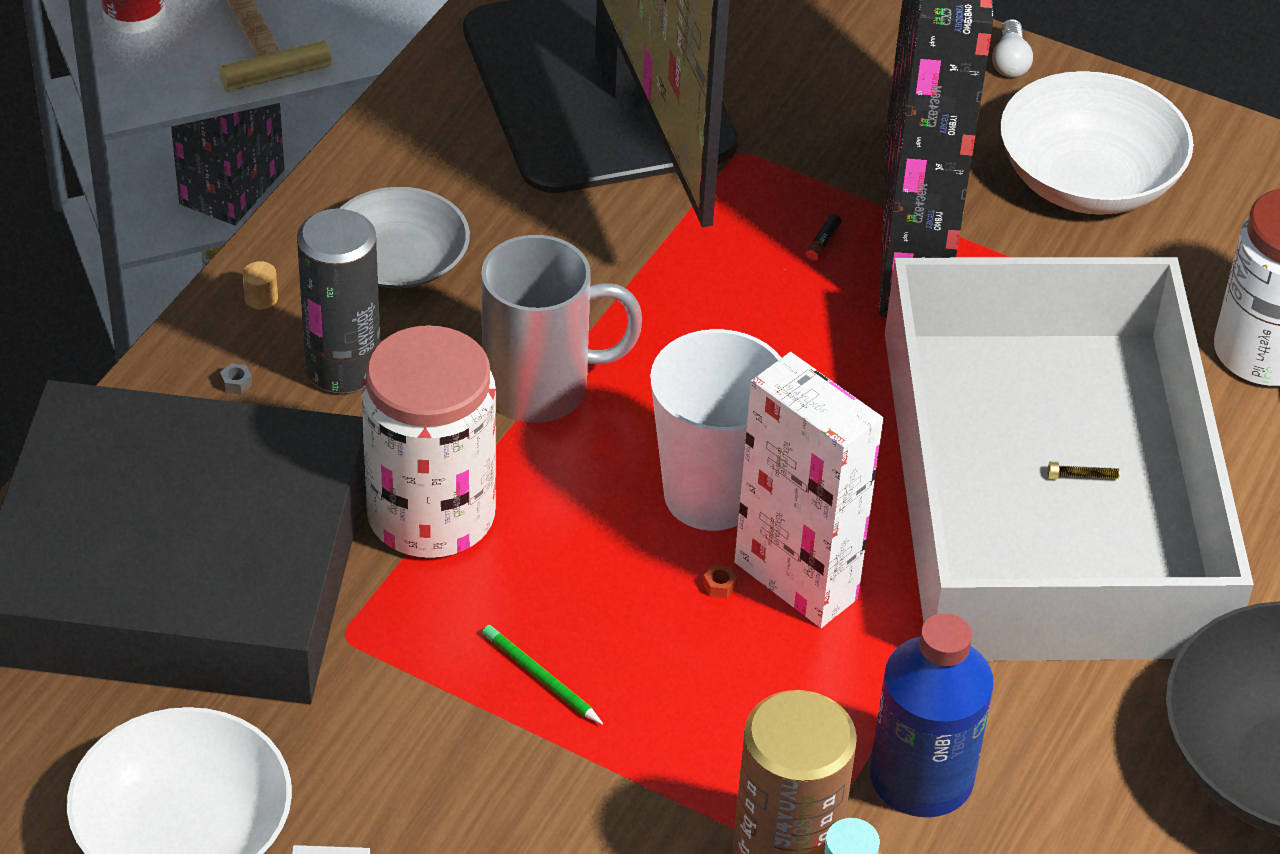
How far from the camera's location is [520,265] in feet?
6.786

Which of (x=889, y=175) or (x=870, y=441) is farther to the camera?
(x=889, y=175)

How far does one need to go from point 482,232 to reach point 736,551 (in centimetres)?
36.3

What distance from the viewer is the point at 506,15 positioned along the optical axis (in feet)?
7.769

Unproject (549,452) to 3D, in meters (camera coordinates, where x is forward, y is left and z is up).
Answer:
(2.066, 0.062, -0.018)

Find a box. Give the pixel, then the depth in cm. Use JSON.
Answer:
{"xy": [931, 128], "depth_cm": 203.2}

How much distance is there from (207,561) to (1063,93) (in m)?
0.787

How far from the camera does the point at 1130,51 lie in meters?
3.689

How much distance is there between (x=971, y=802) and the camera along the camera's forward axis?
1.877m

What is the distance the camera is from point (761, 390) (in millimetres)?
1872

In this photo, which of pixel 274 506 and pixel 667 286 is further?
pixel 667 286

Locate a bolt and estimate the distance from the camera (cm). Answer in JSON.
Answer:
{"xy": [1081, 471], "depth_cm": 205.7}

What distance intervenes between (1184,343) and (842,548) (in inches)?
12.36

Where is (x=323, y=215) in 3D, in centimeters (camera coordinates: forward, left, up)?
(202.4, 21.4, 14.3)

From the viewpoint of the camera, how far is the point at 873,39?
7.807ft

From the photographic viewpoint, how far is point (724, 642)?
1957 millimetres

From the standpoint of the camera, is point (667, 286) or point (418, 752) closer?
point (418, 752)

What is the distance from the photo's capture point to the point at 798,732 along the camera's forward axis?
5.764ft

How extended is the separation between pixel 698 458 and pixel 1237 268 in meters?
0.419
